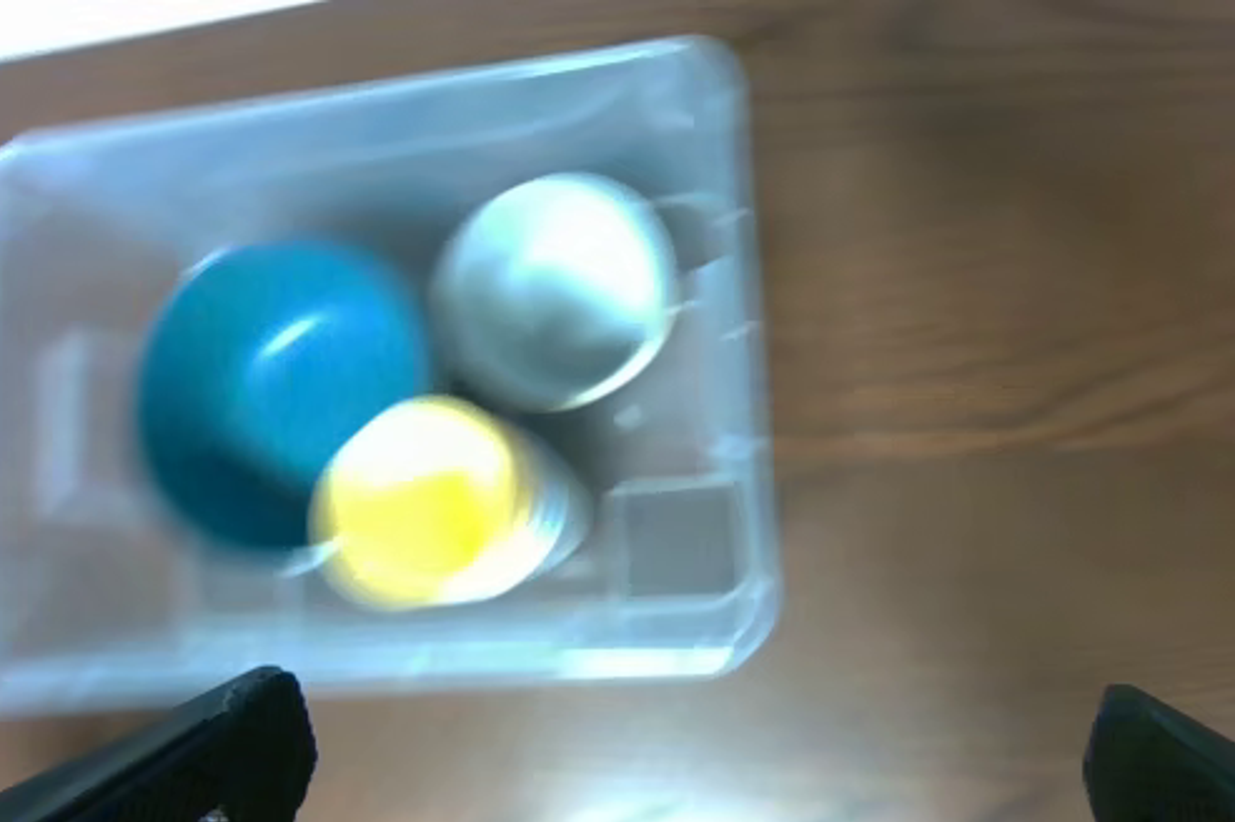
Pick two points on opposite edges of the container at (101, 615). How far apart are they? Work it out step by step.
True size ≈ 33.7 cm
Opposite edges: (326, 91), (360, 692)
Size in pixels = √((360 - 326)² + (692 - 91)²) = 602 px
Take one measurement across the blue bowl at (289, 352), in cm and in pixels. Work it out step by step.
True size ≈ 16.2 cm
Opposite edges: (173, 502), (367, 257)
Size in pixels = √((367 - 173)² + (502 - 257)²) = 313 px
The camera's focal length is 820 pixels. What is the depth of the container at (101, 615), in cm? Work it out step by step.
Distance from the camera = focal length × true size / size in pixels = 820 × 33.7 / 602 = 45.9 cm
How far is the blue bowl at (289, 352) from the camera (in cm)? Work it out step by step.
Distance from the camera = focal length × true size / size in pixels = 820 × 16.2 / 313 = 42.4 cm
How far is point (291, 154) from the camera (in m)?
0.415
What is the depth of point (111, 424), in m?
0.449
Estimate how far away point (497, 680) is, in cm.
48.0
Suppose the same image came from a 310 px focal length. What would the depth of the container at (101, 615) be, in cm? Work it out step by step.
Distance from the camera = focal length × true size / size in pixels = 310 × 33.7 / 602 = 17.4 cm
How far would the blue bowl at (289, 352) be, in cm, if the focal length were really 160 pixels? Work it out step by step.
Distance from the camera = focal length × true size / size in pixels = 160 × 16.2 / 313 = 8.3 cm
